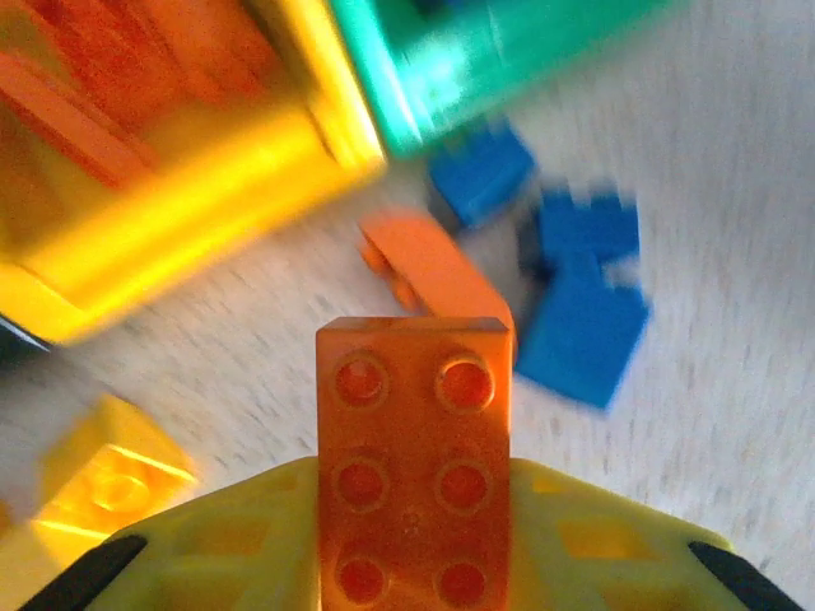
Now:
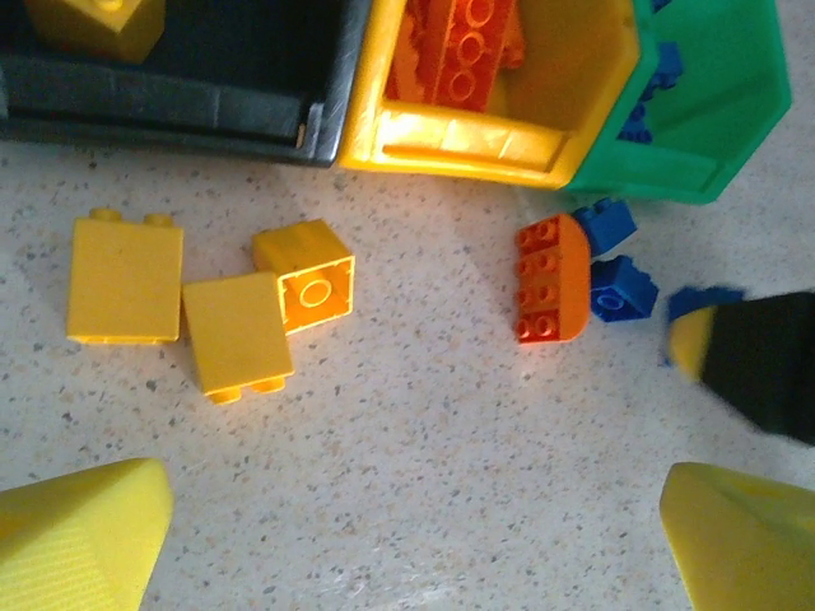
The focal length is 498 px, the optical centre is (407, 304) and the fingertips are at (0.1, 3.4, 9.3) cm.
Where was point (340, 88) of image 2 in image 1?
out of view
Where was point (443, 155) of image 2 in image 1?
[175, 241]
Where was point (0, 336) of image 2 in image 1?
out of view
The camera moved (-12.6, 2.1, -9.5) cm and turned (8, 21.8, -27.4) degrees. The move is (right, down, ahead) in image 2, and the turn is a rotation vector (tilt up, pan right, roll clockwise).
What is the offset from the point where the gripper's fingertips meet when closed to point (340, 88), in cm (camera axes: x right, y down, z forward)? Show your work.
Match in image 1: out of view, so can't triangulate
Estimated depth ≈ 17.4 cm
Right of the camera = (x − centre x) × depth / focal length = (340 − 407) × 17.4 / 498 = -2.3 cm
Down from the camera = (y − centre y) × depth / focal length = (88 − 304) × 17.4 / 498 = -7.5 cm
Offset = (right, down, depth) − fingertips = (-2.3, -7.5, 17.4) − (0.1, 3.4, 9.3) = (-2.4, -10.9, 8.1) cm
If I closed now, would that point be between the fingertips? no
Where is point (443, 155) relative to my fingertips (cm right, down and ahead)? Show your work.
Match in image 1: (175, 241)
Lens distortion: small
With the camera's turn undone = (175, 241) rotated by (-8, -21.8, 27.4) degrees = (-41, 123)
Disparity in x = -41 − 443 = -484 px
Pixels from centre = -41 − 407 = -448 px
Depth = (focal length × move right − pixels from centre × move ahead) / disparity = (498 × (-12.6) − (-448) × (-9.5)) / (-484) = (-6274.8 − 4256) / (-484) = -10530.8 / (-484) = 21.8 cm
Right of the camera = (x − centre x) × depth / focal length = (443 − 407) × 21.8 / 498 = 1.6 cm
Down from the camera = (y − centre y) × depth / focal length = (155 − 304) × 21.8 / 498 = -6.5 cm
Offset = (right, down, depth) − fingertips = (1.6, -6.5, 21.8) − (0.1, 3.4, 9.3) = (1.5, -9.9, 12.5) cm
If I closed now, would that point be between the fingertips? no
